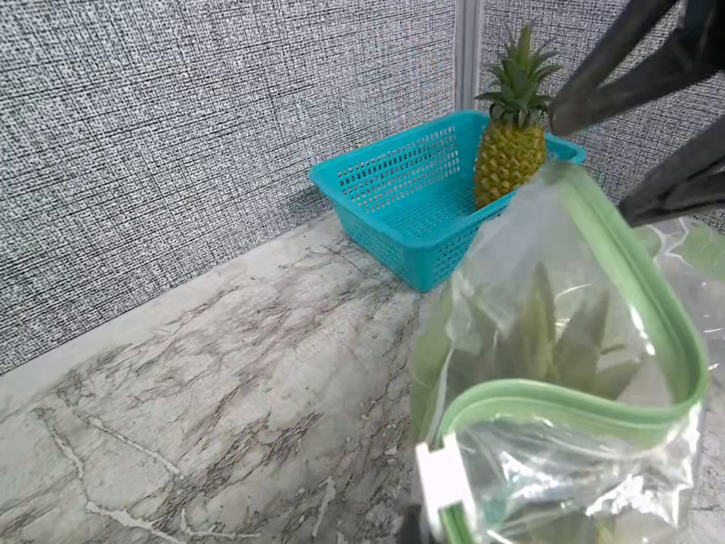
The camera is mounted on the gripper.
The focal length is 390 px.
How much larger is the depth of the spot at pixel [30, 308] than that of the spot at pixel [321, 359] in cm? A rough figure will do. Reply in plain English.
The spot at pixel [30, 308] sits 11 cm further back.
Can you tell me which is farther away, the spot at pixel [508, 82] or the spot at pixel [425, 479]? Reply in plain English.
That's the spot at pixel [508, 82].
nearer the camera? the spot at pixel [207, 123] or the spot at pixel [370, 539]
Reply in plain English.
The spot at pixel [370, 539] is nearer the lens.
